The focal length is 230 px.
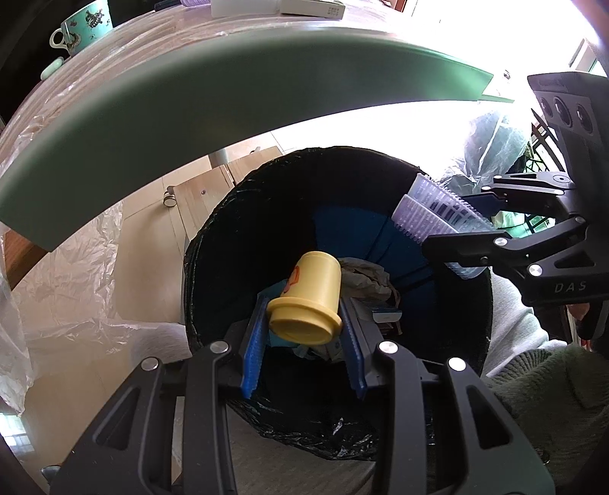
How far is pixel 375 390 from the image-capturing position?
0.206 feet

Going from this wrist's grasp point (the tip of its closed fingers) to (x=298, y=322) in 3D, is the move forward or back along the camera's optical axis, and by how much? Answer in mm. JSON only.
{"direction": "back", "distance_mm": 38}

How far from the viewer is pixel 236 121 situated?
6.4cm

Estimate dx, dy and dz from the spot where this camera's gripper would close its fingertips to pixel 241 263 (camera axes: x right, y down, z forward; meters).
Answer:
(-0.049, -0.023, 0.053)

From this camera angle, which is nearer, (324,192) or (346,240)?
(324,192)

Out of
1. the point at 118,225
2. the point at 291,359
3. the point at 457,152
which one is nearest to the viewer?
the point at 291,359

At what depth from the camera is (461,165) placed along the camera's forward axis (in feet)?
1.027

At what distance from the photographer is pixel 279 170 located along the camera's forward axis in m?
0.174

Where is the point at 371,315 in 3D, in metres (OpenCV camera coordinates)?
(0.031, 0.030, 0.099)

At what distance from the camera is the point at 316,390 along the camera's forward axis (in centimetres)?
19.9

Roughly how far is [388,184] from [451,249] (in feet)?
0.347

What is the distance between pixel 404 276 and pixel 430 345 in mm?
87

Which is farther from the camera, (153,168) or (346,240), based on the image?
(346,240)

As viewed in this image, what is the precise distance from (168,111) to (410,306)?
27.2cm

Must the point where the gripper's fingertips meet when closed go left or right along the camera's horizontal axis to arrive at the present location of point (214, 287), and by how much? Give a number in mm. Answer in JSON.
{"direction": "left", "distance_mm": 58}

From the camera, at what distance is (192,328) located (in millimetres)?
117

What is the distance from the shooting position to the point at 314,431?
0.117 m

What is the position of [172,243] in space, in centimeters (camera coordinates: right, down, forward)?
(-36.4, -1.5, 58.7)

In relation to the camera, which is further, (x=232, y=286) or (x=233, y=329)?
(x=232, y=286)

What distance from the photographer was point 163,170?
0.206 feet

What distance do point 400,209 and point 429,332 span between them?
14.8cm

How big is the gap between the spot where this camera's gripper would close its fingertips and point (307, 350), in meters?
0.196

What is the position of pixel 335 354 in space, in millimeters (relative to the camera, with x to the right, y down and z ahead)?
(41, 129, 265)

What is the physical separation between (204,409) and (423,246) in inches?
5.08

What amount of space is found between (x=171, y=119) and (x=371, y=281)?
0.841ft

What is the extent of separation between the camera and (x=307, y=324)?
9.2 cm

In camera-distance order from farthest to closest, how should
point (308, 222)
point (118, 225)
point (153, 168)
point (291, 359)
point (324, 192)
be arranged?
point (118, 225) > point (291, 359) > point (308, 222) > point (324, 192) > point (153, 168)
